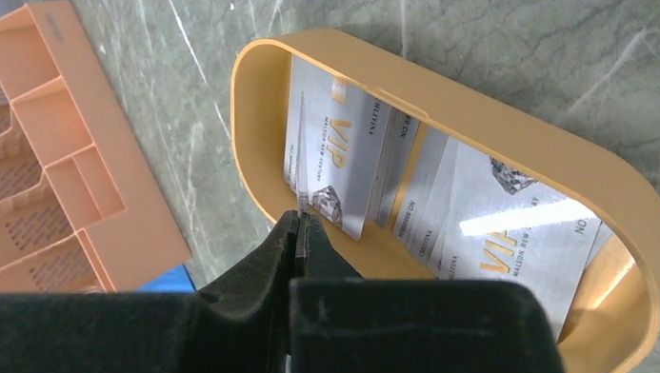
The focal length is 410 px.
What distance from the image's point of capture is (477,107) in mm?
147

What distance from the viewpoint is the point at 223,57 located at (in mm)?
277

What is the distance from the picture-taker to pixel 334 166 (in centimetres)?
20.5

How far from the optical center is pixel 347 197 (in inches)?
8.17

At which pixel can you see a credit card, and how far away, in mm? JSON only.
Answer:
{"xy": [300, 189], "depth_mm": 232}

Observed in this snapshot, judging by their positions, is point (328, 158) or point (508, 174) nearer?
point (508, 174)

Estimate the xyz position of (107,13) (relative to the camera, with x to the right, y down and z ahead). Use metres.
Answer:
(-0.217, -0.168, 0.387)

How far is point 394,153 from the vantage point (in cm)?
18.9

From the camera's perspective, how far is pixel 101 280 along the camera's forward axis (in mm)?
470

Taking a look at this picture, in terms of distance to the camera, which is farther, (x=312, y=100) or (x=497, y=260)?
(x=312, y=100)

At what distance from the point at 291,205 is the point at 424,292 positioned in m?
0.203

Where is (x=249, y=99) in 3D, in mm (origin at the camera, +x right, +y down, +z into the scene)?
(-42, -45, 211)

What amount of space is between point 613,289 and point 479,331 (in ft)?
0.494

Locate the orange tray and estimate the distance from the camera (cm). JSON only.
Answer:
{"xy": [517, 127], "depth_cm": 13.9}

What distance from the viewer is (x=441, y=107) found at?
14.2 centimetres

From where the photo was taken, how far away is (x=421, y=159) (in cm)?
18.8

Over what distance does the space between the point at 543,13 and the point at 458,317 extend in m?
0.139

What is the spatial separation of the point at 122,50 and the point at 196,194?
15.9 centimetres

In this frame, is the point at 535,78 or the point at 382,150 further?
the point at 382,150
